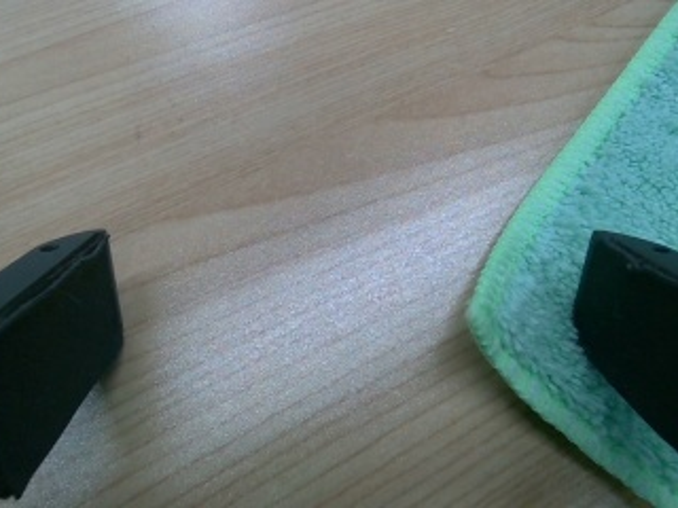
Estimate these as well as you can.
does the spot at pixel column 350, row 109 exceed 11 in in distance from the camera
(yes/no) no
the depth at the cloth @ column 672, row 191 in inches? 4.0 in
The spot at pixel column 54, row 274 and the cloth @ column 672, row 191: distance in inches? 4.7 in
